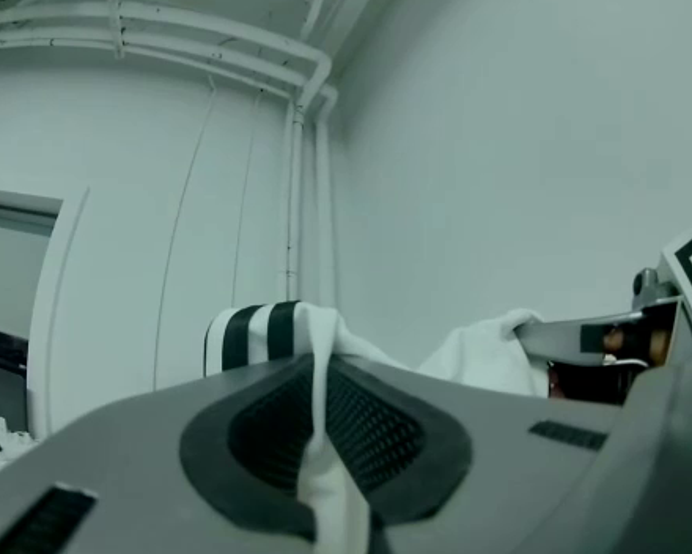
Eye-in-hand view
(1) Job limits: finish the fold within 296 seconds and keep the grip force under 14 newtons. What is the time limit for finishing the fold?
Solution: 296 seconds
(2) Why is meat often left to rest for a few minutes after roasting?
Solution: Resting helps the meat keep its juices when it is cut.
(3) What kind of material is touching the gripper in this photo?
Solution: White fabric
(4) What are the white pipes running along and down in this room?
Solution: The walls, near the corner
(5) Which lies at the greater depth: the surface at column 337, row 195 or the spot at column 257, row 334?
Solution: The surface at column 337, row 195
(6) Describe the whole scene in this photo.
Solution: A grey gripper with a dark textured middle fills the lower part of the view, with white fabric against it. Behind it is a room with pale walls, and white pipes run along the top and down the corner. Part of a doorway or opening shows at the left edge.
